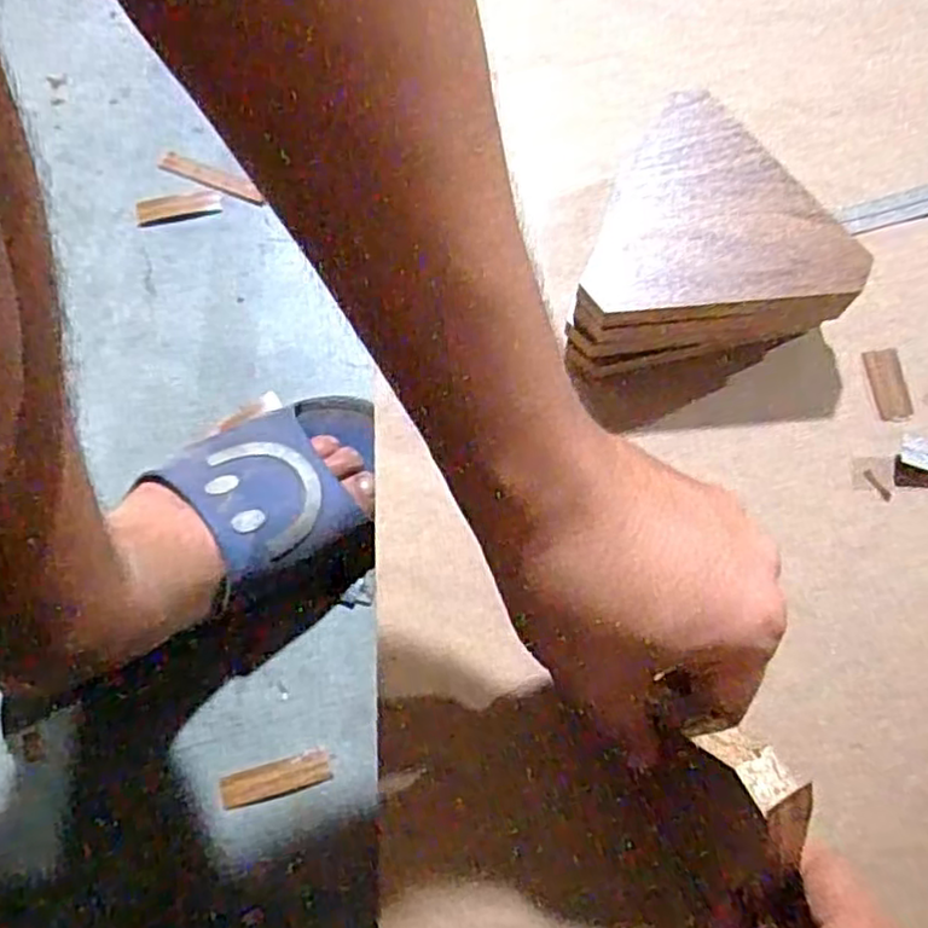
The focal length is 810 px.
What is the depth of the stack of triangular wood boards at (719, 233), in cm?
44.1
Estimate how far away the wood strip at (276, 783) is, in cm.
49.3
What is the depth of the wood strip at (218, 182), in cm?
63.2
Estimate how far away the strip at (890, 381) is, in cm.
44.4
